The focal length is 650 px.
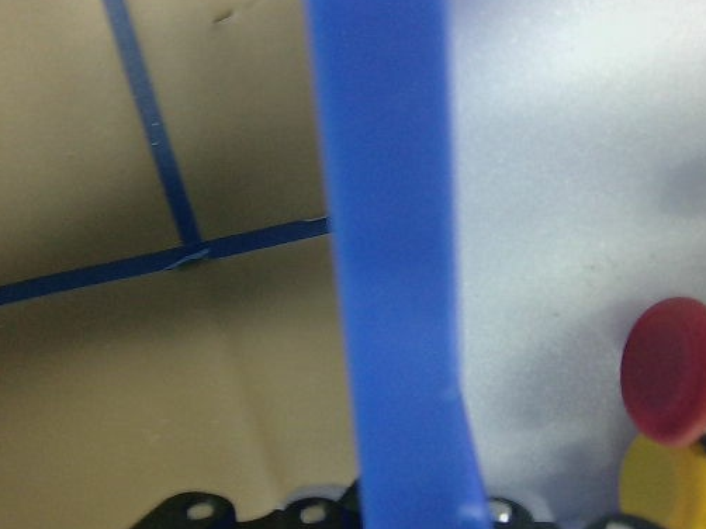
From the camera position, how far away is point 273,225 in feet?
1.054

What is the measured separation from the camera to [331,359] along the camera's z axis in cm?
34.6

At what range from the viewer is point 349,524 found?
0.112m

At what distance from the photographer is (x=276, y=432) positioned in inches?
14.29

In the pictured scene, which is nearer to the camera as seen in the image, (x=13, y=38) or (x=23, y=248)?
(x=13, y=38)

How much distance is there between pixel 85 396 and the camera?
357 millimetres

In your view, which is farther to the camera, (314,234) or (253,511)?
(253,511)

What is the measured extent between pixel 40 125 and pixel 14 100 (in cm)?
1.5

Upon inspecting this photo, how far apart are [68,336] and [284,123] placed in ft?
0.535

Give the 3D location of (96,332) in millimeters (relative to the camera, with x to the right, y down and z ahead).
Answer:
(-135, 36, 344)

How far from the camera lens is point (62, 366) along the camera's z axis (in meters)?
0.352

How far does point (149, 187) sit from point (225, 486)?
0.580ft

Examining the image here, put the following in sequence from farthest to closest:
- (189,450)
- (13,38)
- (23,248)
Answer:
(189,450)
(23,248)
(13,38)

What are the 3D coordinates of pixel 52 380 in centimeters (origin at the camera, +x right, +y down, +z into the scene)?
(-16.2, 6.3, 35.5)

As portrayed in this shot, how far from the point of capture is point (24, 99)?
302 mm

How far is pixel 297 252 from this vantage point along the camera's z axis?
32.5 cm

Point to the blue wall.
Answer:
(397,265)

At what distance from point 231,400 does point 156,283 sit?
7.6 centimetres
